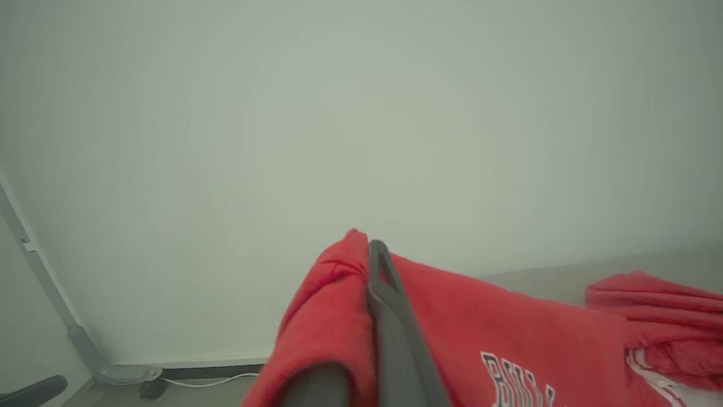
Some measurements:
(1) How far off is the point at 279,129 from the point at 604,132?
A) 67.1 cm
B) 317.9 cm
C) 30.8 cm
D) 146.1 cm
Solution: A)
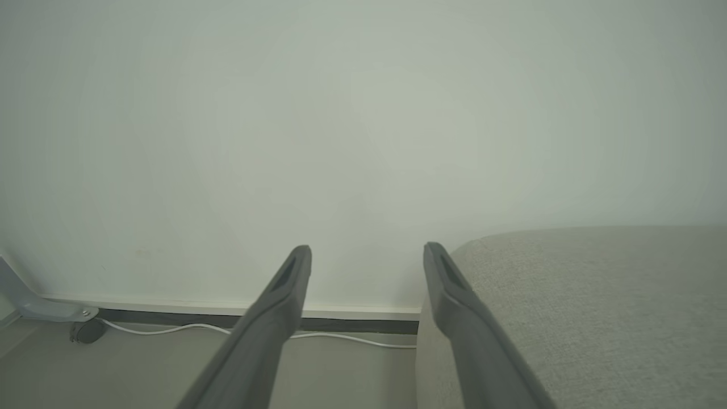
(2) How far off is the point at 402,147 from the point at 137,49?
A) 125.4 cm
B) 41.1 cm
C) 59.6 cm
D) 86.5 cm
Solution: B)
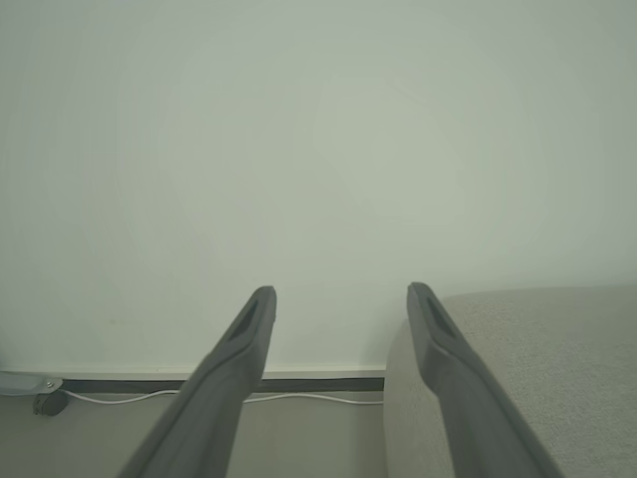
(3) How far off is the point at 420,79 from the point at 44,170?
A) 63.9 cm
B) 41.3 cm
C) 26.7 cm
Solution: A)
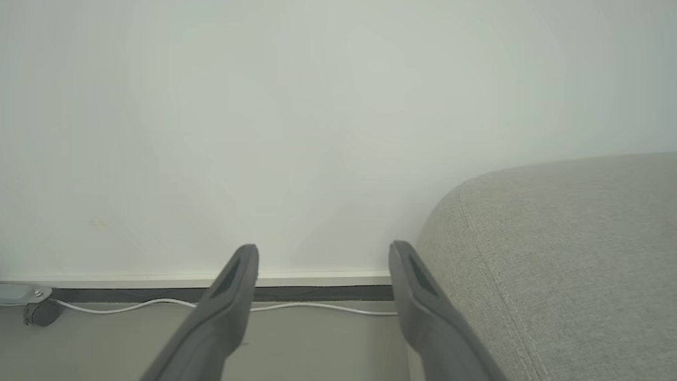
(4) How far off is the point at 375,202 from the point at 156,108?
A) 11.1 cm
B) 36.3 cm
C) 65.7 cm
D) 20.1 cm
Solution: B)
